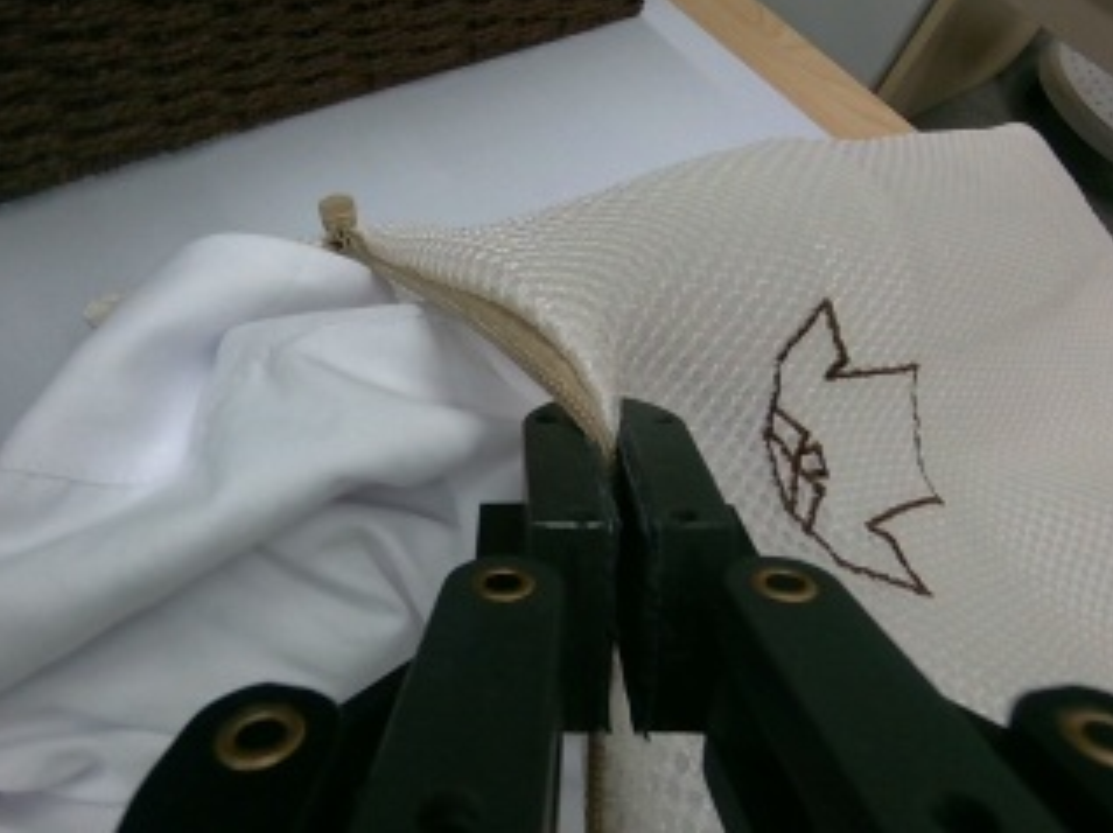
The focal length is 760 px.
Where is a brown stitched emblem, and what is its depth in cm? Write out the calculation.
Location: (845, 491)
Edges: (819, 304), (875, 578)
Apparent size = sqrt((875 - 819)**2 + (578 - 304)**2) = 280 px
True size ~ 8.0 cm
Distance from the camera = focal length * true size / apparent size = 760 * 8.0 / 280 = 21.7 cm
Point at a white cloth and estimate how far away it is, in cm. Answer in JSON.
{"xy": [208, 540], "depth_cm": 9.6}
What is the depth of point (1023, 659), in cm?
21.5
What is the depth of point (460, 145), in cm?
30.8
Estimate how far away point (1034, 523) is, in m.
0.244
